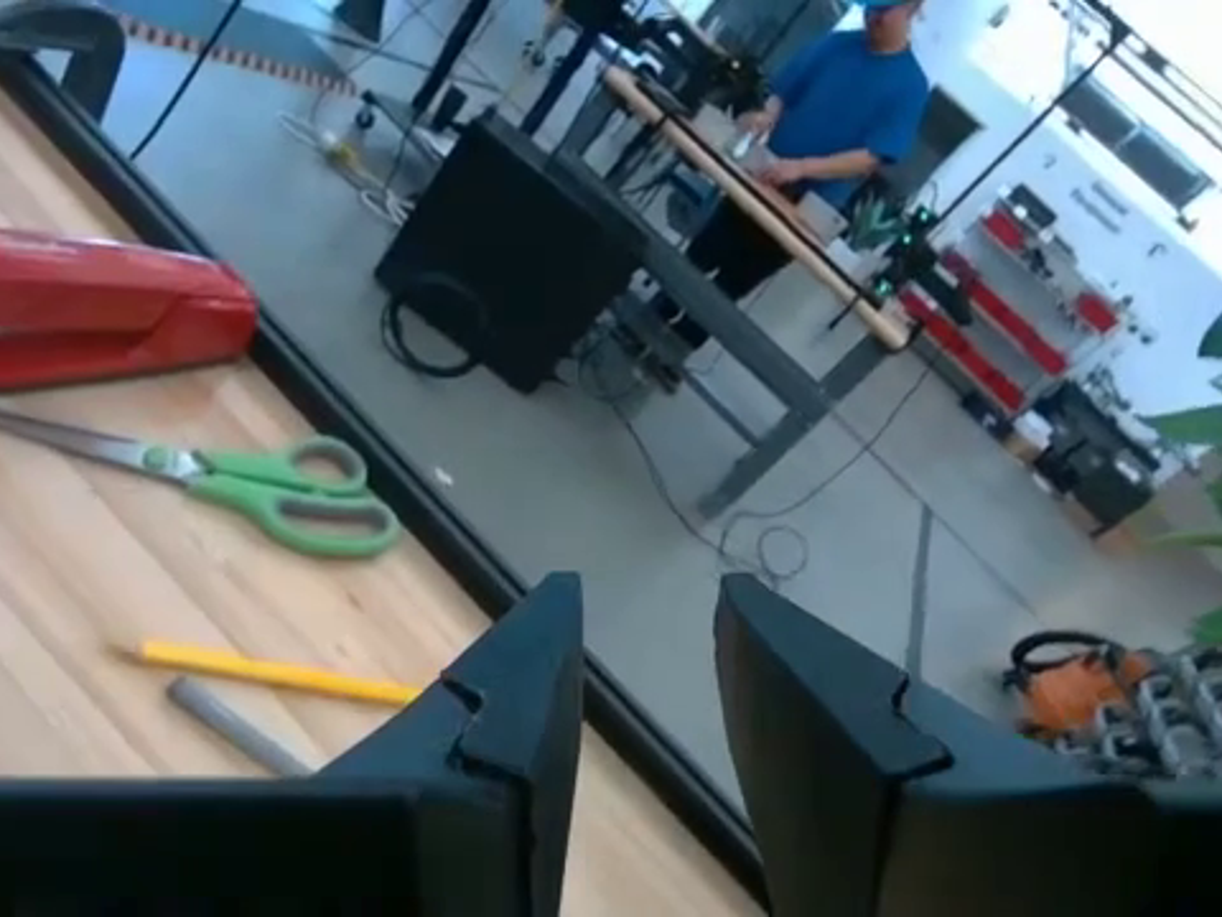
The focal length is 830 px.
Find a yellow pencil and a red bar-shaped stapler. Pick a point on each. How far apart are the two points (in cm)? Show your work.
Yellow pencil: at (204, 661), depth ≈ 31.3 cm
Red bar-shaped stapler: at (11, 309), depth ≈ 32.0 cm
Offset across the image ≈ 15.7 cm
Depth offset = 32.0 - 31.3 = 0.7 cm
Straight-line distance = sqrt(offset across the image^2 + depth offset^2) = sqrt(15.7^2 + 0.7^2) = 15.7 cm
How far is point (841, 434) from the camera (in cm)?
428.8
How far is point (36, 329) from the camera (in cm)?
33.8
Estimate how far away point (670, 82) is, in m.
2.82
